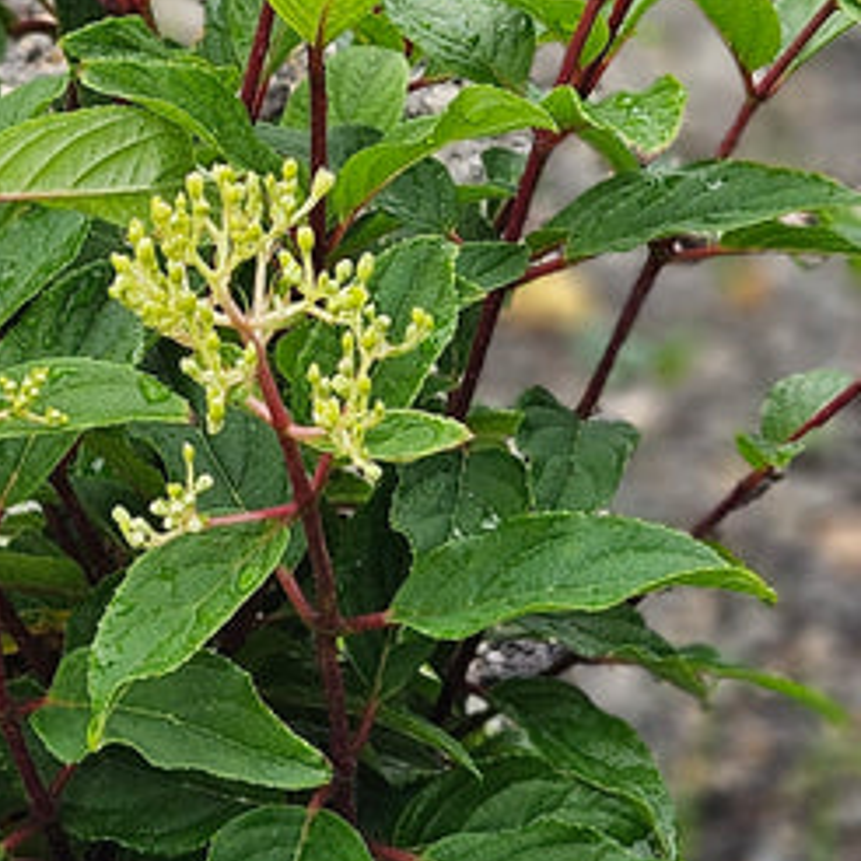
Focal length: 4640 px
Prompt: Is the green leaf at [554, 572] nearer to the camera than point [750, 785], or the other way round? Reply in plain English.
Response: Out of point [750, 785] and the green leaf at [554, 572], closest to the camera is the green leaf at [554, 572].

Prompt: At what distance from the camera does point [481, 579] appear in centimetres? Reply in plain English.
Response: The camera sees point [481, 579] at a depth of 100.6 cm.

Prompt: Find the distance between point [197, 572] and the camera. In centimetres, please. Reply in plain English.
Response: From the look of it, point [197, 572] is 98.4 cm from the camera.

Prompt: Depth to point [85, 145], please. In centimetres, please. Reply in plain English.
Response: In this image, the depth of point [85, 145] is roughly 98.7 cm.

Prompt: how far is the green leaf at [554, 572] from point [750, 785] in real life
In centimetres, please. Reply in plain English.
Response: The distance separating point [750, 785] and the green leaf at [554, 572] is roughly 69.1 cm.

